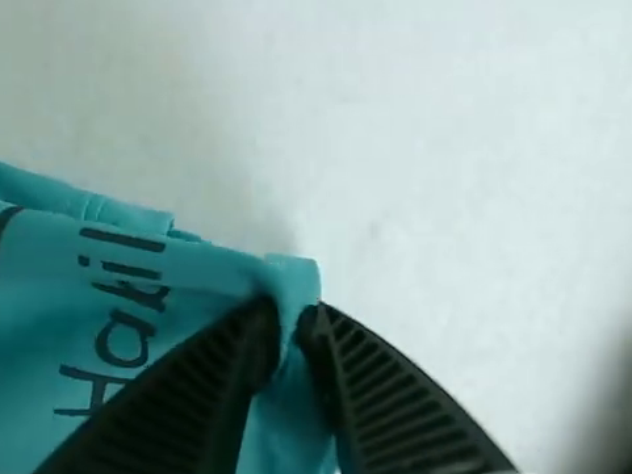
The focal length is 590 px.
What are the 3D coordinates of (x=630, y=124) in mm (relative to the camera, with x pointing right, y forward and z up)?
(94, 179, 34)

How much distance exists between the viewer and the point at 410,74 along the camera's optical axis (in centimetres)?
17.4

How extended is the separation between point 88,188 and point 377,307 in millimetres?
94

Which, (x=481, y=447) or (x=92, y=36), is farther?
(x=92, y=36)

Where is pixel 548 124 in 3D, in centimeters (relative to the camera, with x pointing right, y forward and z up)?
(7.0, 17.8, 3.4)

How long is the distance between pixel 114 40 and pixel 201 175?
0.045 meters

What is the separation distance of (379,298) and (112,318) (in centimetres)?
8.0

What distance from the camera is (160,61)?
171 mm

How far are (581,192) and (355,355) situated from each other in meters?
0.106

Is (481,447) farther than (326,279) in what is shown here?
No

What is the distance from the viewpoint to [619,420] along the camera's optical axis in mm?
194

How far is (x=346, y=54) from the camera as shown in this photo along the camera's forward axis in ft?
0.566

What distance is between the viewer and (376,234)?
182 mm

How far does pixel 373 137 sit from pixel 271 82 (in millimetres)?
34

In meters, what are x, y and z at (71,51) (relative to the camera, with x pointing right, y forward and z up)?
(-0.069, 0.170, 0.053)

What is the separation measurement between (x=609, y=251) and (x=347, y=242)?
0.082 m

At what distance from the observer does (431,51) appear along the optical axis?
0.569 feet

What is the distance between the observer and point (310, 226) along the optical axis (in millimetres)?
180

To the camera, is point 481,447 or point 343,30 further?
point 343,30

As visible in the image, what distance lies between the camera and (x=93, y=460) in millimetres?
86

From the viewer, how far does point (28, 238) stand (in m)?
0.141
